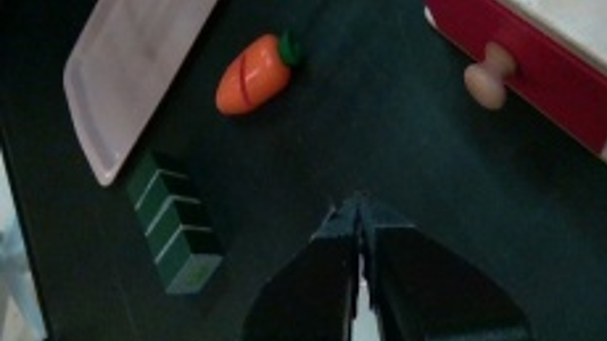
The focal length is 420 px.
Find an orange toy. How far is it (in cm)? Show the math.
Location: (252, 75)
Opposite edges: (221, 106), (295, 43)
Size in the image = sqrt((295 - 221)**2 + (106 - 43)**2) = 97 px
True size ~ 7.5 cm
Depth = focal length * true size / size in the image = 420 * 7.5 / 97 = 32.5 cm
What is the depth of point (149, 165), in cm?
36.2
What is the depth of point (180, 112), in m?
0.412
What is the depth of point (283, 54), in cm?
33.2
